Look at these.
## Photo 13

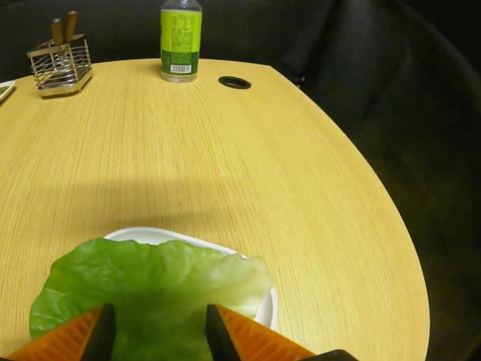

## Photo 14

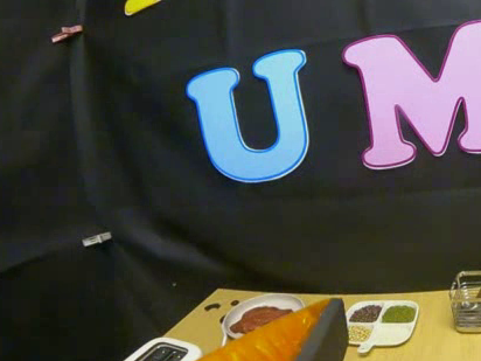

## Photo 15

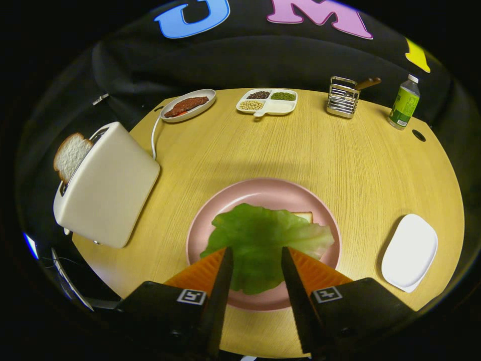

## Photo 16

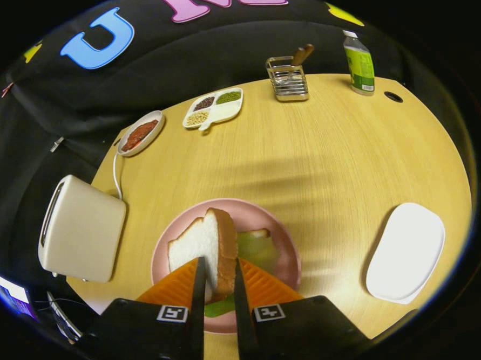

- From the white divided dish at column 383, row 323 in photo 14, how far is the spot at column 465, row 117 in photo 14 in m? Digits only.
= 0.508
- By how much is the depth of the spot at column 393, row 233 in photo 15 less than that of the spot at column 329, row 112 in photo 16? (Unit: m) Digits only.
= 0.135
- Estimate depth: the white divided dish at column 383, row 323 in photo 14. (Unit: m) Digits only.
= 0.672
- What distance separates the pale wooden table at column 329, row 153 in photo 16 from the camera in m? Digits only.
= 0.251
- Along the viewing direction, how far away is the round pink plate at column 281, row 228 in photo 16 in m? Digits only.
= 0.182
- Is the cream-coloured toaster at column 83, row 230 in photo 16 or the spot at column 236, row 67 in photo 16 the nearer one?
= cream-coloured toaster at column 83, row 230 in photo 16
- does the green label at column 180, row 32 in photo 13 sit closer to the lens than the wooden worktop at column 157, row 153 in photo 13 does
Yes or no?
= no
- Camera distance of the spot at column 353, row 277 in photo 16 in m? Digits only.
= 0.146
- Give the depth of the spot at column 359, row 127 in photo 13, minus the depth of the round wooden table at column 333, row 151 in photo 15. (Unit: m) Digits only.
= 0.404
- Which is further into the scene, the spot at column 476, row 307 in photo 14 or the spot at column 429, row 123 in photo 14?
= spot at column 429, row 123 in photo 14
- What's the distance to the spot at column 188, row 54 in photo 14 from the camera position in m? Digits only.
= 0.984
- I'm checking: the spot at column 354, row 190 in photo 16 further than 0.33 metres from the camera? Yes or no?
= no
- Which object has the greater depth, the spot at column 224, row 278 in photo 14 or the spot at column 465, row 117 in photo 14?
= spot at column 224, row 278 in photo 14
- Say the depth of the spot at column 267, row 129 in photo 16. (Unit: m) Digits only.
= 0.323
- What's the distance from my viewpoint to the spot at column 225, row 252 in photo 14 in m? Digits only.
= 1.074
